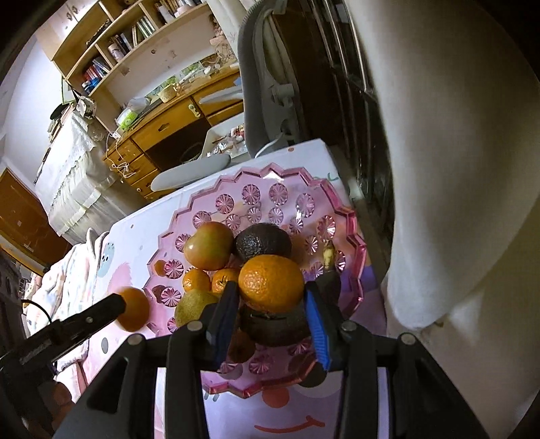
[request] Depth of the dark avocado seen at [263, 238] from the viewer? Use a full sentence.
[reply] The camera sees the dark avocado seen at [263, 238] at a depth of 23.1 cm.
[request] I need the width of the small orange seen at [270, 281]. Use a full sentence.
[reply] A gripper closing on the small orange seen at [270, 281] needs an opening of about 3.7 cm.
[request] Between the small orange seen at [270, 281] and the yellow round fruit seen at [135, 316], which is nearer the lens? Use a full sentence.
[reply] Between the small orange seen at [270, 281] and the yellow round fruit seen at [135, 316], the nearer to the camera turns out to be the small orange.
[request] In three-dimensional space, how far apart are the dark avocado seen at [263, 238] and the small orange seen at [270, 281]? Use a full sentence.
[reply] The direct distance between the dark avocado seen at [263, 238] and the small orange seen at [270, 281] works out to 12.4 cm.
